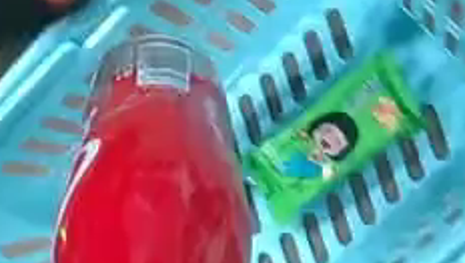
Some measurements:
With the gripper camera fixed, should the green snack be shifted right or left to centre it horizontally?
left
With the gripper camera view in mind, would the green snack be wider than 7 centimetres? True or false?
false
